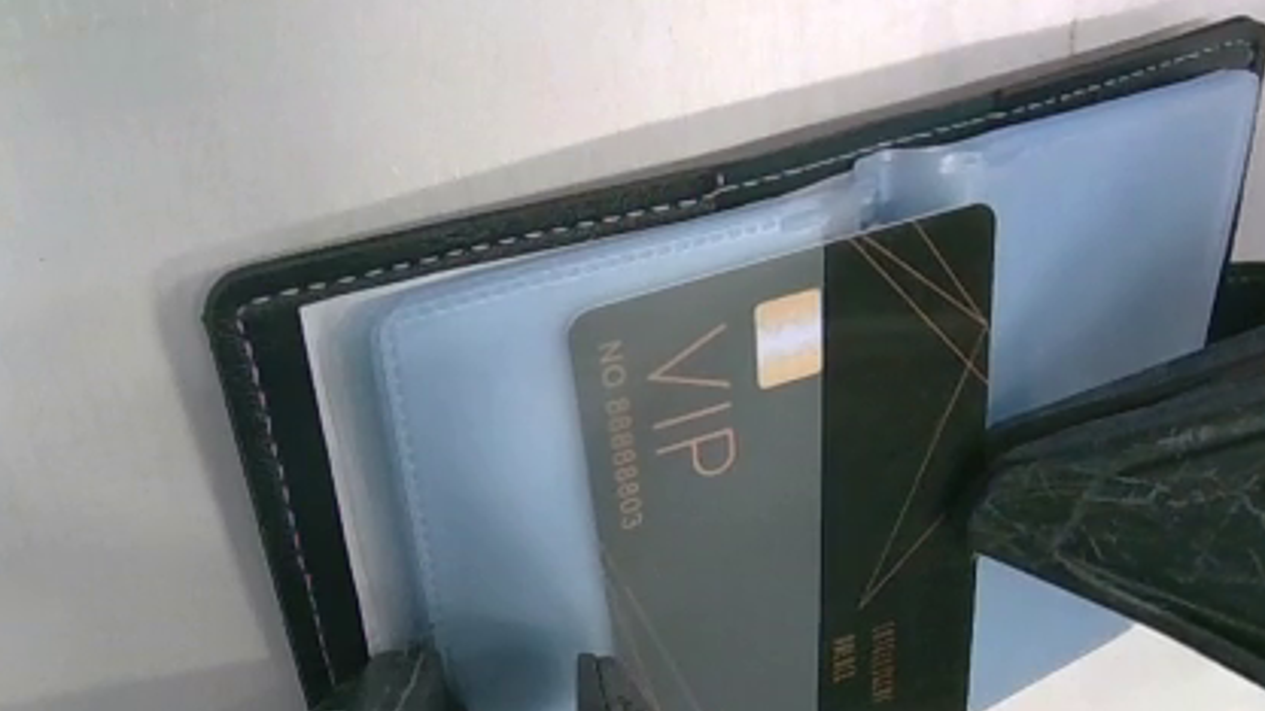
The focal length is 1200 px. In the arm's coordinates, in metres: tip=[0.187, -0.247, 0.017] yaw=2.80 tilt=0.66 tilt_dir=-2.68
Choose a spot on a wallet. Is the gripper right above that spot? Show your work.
Wallet: at (393, 366)
Spot straight below the gripper: (502, 666)
Gap right in the picture ~ -0.013 m
Gap up in the picture ~ 0.041 m
Picture right, in the arm's axes = (cos(yaw), sin(yaw)) = (cos(2.80), sin(2.80)) = (-0.942, 0.335)
Picture up, in the arm's axes = (-sin(yaw), cos(yaw)) = (-0.335, -0.942)
Move = gap right * picture right + gap up * picture up = -0.013 * (-0.942, 0.335) + 0.041 * (-0.335, -0.942) = (-0.001, -0.043) m
Target = tip + move = (0.187, -0.247) + (-0.001, -0.043) = (0.186, -0.290) m
Length of the move = sqrt((-0.001)**2 + (-0.043)**2) = 0.043 m
Lined up (within 0.02 m)? 0.043 >= 0.02, so no
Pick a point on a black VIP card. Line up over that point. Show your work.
Black VIP card: at (779, 411)
Spot straight below the gripper: (502, 666)
Gap right in the picture ~ 0.036 m
Gap up in the picture ~ 0.030 m
Picture right, in the arm's axes = (cos(yaw), sin(yaw)) = (cos(2.80), sin(2.80)) = (-0.942, 0.335)
Picture up, in the arm's axes = (-sin(yaw), cos(yaw)) = (-0.335, -0.942)
Move = gap right * picture right + gap up * picture up = 0.036 * (-0.942, 0.335) + 0.030 * (-0.335, -0.942) = (-0.044, -0.016) m
Target = tip + move = (0.187, -0.247) + (-0.044, -0.016) = (0.143, -0.263) m
Length of the move = sqrt((-0.044)**2 + (-0.016)**2) = 0.047 m
Lined up before moving (within 0.02 m)? 0.047 >= 0.02, so no
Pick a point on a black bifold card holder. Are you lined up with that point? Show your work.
Black bifold card holder: at (548, 432)
Spot straight below the gripper: (502, 666)
Gap right in the picture ~ 0.005 m
Gap up in the picture ~ 0.031 m
Picture right, in the arm's axes = (cos(yaw), sin(yaw)) = (cos(2.80), sin(2.80)) = (-0.942, 0.335)
Picture up, in the arm's axes = (-sin(yaw), cos(yaw)) = (-0.335, -0.942)
Move = gap right * picture right + gap up * picture up = 0.005 * (-0.942, 0.335) + 0.031 * (-0.335, -0.942) = (-0.015, -0.028) m
Target = tip + move = (0.187, -0.247) + (-0.015, -0.028) = (0.172, -0.275) m
Length of the move = sqrt((-0.015)**2 + (-0.028)**2) = 0.032 m
Lined up (within 0.02 m)? 0.032 >= 0.02, so no
